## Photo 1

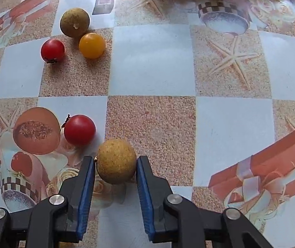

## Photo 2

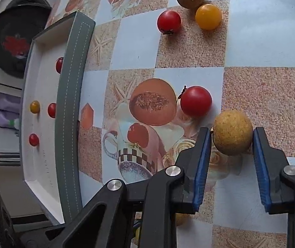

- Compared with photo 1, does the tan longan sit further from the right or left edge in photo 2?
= left
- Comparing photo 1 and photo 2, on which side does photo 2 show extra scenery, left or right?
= left
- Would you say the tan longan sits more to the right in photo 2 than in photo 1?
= yes
